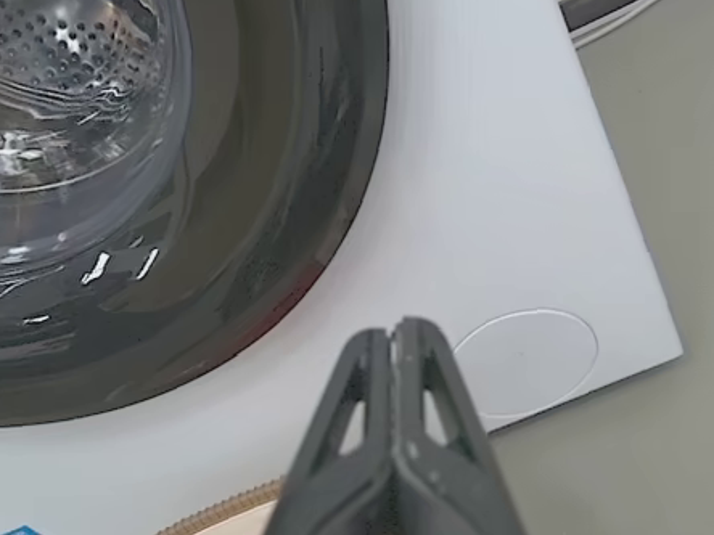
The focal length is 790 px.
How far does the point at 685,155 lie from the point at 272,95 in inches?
18.34

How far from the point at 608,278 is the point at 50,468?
429 mm

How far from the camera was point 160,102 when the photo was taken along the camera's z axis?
42.8 centimetres

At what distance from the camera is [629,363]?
58.4 centimetres

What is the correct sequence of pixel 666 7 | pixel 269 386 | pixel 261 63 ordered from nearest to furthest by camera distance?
pixel 261 63
pixel 269 386
pixel 666 7

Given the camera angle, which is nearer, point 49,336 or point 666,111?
point 49,336

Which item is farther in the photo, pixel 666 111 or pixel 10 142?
pixel 666 111

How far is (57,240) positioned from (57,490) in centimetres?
24.7

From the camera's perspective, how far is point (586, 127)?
1.446 feet

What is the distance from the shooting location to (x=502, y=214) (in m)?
0.478

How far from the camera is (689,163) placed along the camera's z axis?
69.9cm

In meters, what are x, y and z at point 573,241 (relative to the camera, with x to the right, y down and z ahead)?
(0.137, -0.016, 0.498)

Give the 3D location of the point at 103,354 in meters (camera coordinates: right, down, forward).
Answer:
(-0.155, 0.053, 0.494)

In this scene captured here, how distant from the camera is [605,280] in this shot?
0.524m

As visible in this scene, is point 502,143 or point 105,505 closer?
point 502,143

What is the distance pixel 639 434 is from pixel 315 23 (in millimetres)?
381

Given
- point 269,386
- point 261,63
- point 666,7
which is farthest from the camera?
point 666,7

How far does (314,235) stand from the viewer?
44.1 centimetres

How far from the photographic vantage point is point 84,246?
1.549 ft

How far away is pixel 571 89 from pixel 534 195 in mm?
72

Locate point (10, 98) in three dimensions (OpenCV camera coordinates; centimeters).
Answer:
(-19.8, -9.6, 45.0)

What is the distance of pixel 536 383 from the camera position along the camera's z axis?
1.923 feet

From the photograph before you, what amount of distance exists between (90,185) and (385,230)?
0.575 ft
